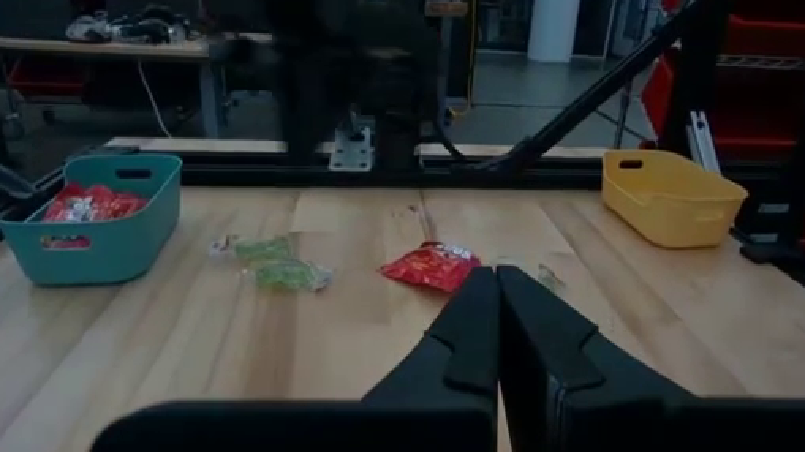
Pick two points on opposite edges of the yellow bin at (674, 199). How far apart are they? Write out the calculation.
Real size ≈ 15.6 cm
Edges: (603, 166), (726, 230)
Apparent size = √((726 − 603)² + (230 − 166)²) = 139 px
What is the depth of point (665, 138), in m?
0.673
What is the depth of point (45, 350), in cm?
32.8
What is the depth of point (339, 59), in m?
0.346
